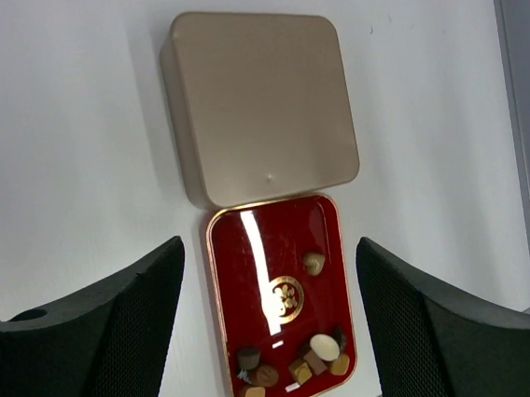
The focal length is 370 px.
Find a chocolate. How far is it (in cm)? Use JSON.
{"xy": [265, 376], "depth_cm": 40.9}
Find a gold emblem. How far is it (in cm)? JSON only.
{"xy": [288, 293], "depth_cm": 43.9}
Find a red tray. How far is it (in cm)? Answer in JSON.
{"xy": [257, 243], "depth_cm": 42.2}
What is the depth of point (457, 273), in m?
0.577
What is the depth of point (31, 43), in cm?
32.7
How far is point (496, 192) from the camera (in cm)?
62.7
